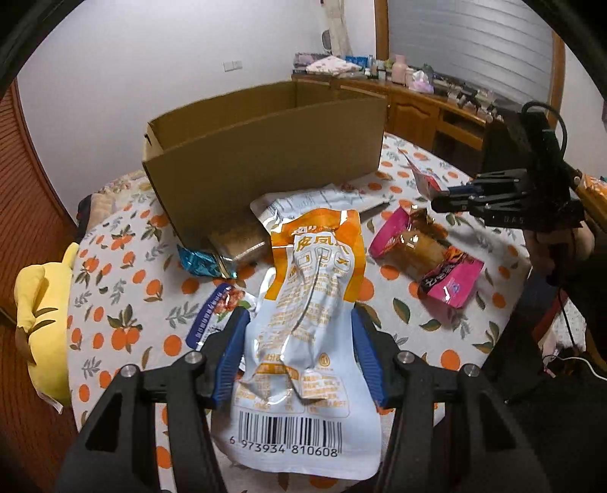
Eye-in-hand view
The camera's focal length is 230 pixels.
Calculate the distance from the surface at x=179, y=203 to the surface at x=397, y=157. 36.7 centimeters.
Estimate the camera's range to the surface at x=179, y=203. 19.7 centimeters.
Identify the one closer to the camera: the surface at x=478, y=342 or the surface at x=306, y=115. The surface at x=478, y=342.
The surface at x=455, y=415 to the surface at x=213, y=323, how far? 17.8 centimeters.
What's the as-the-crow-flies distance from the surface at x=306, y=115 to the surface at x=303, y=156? 4.9 centimeters.
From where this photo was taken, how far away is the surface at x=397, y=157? 37.9 centimeters.
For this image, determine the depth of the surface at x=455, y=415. 5.1 centimeters.
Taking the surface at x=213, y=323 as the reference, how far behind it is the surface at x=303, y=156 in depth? 6.9 centimeters.
